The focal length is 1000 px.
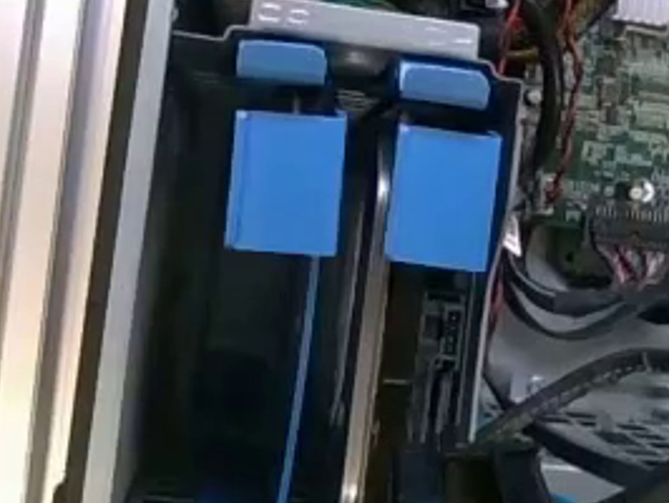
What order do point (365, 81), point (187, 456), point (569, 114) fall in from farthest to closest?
point (569, 114)
point (187, 456)
point (365, 81)

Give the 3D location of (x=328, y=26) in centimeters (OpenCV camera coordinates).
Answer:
(-0.1, -4.2, 18.4)

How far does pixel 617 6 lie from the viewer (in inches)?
12.58

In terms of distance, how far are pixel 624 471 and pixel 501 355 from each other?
0.091 meters

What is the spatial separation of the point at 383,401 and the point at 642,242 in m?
0.166

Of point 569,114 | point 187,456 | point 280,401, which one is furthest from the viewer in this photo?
point 569,114

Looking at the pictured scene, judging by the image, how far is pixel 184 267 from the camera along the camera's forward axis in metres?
0.317

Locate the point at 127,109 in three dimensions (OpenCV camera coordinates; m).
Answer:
(-0.035, -0.024, 0.171)

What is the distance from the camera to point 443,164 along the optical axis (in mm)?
186

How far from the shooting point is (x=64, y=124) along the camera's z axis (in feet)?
1.091

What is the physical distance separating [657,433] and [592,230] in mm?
68

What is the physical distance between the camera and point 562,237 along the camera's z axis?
1.081 feet

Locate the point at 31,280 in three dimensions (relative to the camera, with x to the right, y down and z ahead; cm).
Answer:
(-9.9, 0.9, 33.2)

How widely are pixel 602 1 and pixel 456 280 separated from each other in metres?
0.113

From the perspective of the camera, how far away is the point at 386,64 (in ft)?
0.620

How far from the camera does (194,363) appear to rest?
1.047ft

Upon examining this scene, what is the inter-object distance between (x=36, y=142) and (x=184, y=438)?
4.28 inches

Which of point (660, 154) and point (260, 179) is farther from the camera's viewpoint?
point (660, 154)

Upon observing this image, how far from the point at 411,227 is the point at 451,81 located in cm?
2.8

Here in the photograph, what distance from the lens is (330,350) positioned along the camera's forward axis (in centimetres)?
21.1

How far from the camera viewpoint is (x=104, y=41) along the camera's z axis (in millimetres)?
334

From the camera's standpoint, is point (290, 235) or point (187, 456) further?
point (187, 456)

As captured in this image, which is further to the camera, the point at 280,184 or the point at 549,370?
the point at 549,370
